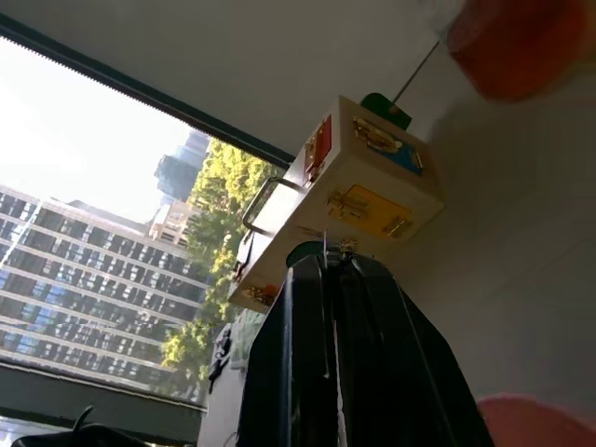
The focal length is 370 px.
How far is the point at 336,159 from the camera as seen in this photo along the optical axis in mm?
340

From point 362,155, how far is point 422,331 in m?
0.293

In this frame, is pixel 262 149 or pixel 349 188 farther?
pixel 262 149

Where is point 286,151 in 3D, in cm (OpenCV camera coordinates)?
(-1.5, -16.1, 80.8)

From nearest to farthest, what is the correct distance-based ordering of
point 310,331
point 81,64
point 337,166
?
point 310,331 → point 337,166 → point 81,64

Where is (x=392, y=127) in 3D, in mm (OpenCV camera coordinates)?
(112, -111, 418)

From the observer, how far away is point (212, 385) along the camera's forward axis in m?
0.831

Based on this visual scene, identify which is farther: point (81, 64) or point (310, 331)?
point (81, 64)

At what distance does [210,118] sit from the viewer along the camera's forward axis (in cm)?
79.5

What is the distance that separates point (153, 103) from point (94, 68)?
0.435 feet

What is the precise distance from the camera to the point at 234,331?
0.785m

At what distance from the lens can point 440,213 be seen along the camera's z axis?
355mm

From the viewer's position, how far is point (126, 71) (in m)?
0.757

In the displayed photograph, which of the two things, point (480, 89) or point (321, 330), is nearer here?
point (321, 330)

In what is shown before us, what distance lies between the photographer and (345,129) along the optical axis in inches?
14.28

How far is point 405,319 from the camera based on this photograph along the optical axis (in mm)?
68

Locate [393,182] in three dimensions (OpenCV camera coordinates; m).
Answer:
(0.094, -0.040, 0.349)

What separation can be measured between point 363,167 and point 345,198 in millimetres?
41

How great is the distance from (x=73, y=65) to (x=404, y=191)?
75.3 centimetres

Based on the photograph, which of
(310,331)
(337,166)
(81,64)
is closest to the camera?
(310,331)

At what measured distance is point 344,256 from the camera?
90 mm

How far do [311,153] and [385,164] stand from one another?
0.311 ft

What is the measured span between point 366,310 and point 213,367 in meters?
0.865
